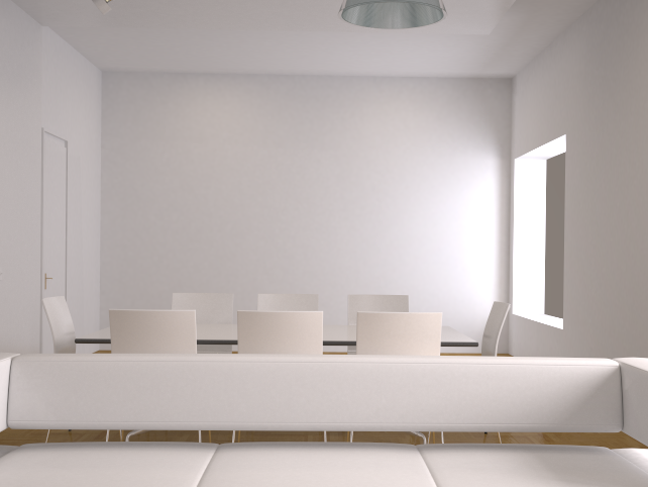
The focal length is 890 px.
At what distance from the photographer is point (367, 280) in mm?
11352

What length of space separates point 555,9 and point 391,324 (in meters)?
4.53

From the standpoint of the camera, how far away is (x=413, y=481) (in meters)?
2.81

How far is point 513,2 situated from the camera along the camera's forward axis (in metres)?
7.36

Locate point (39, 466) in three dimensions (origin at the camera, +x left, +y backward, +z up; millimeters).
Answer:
(946, -2988, -742)

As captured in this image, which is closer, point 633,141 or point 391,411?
point 391,411

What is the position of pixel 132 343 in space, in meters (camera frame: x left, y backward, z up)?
(1.06, -4.96, -0.55)

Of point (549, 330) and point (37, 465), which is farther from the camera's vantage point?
point (549, 330)

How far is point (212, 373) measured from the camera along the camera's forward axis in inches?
129

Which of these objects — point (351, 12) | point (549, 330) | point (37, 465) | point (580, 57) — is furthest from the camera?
point (549, 330)

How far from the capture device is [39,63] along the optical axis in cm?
835

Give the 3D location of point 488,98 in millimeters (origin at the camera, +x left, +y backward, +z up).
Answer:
(-2089, -11391, 1842)

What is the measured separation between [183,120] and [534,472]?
29.8ft

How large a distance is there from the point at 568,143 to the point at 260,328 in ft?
16.1

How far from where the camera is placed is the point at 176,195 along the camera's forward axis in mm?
11355

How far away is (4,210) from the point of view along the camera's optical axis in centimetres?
744

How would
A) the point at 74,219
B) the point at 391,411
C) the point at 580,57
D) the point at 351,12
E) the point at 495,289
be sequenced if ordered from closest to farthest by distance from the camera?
1. the point at 391,411
2. the point at 351,12
3. the point at 580,57
4. the point at 74,219
5. the point at 495,289

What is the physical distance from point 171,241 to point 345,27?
4.22 meters

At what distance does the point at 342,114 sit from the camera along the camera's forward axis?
11.4 metres

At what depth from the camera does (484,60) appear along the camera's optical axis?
33.9 ft

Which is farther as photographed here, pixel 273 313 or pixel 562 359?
pixel 273 313

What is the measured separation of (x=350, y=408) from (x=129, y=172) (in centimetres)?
862

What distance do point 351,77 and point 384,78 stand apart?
410 mm
